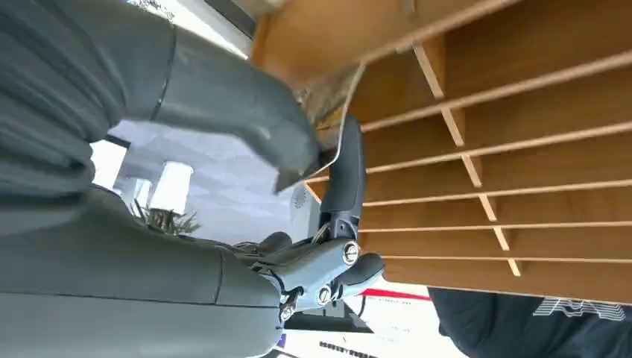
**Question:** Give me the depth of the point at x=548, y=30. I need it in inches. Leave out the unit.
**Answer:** 4.2

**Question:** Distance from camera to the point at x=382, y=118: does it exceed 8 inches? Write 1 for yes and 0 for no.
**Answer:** 0

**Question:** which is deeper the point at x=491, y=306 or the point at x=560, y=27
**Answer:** point at x=491, y=306

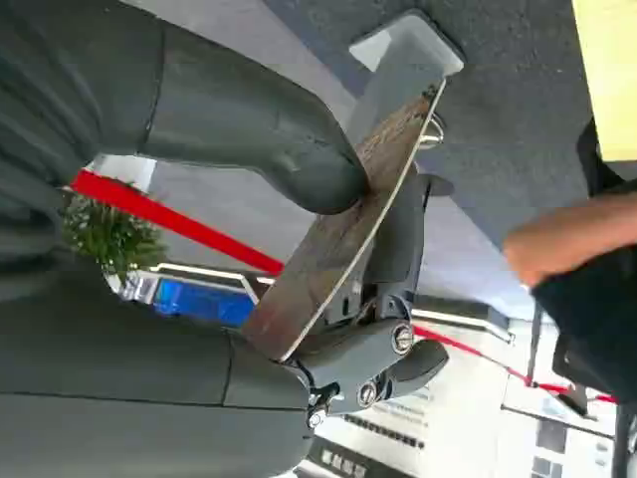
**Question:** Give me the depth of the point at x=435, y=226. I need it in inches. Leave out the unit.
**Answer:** 122.1

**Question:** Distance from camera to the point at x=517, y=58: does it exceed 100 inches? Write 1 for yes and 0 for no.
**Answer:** 0

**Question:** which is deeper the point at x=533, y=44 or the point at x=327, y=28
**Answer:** point at x=327, y=28

